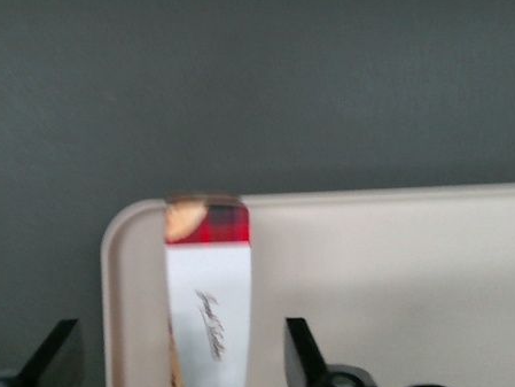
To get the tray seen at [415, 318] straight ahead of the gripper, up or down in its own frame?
Down
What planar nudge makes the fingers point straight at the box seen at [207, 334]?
Right by 1.0cm / down by 1.3cm
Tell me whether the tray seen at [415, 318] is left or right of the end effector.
Right
